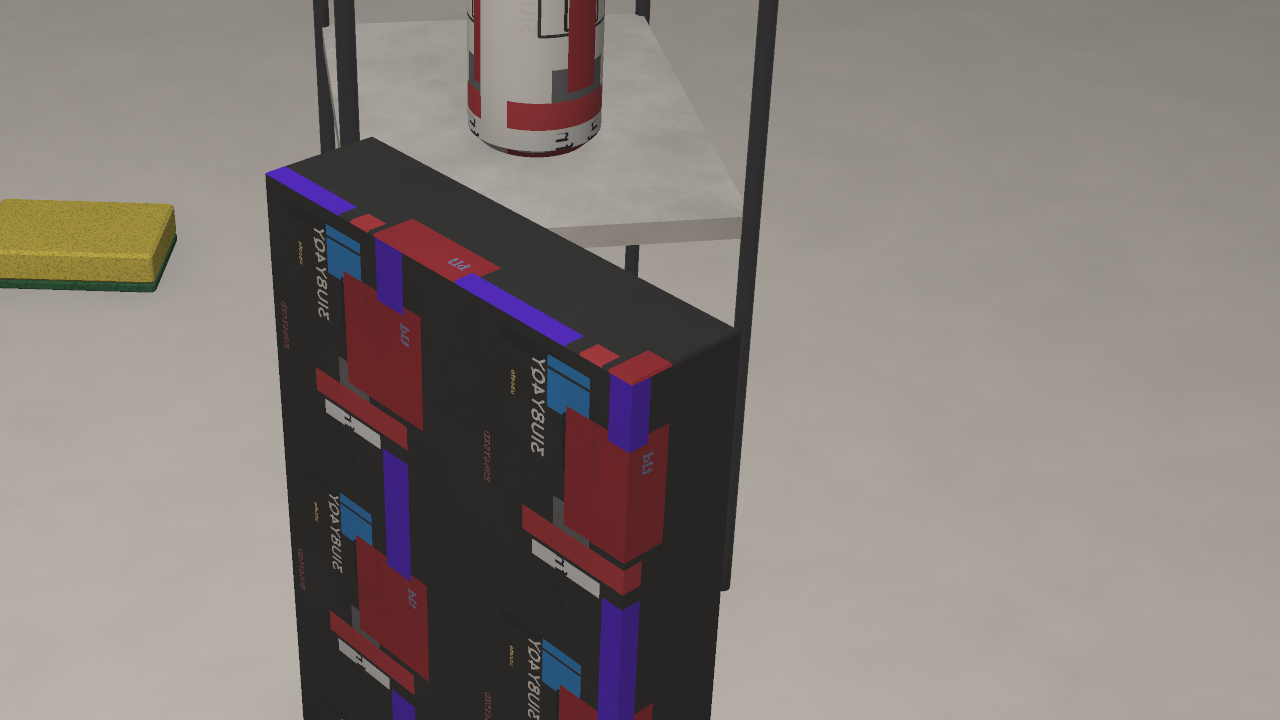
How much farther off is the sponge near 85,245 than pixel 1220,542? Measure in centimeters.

17.1 centimetres

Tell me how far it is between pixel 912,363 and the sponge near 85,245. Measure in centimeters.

51.4 centimetres

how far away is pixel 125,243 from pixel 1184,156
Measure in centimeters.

76.8 centimetres

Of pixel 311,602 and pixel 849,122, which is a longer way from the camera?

Pixel 849,122

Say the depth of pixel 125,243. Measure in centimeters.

117.6 centimetres

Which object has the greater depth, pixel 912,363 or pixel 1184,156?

Pixel 1184,156

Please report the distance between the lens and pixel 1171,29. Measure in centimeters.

163.3 centimetres

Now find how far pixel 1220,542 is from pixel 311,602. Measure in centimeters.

48.8 centimetres

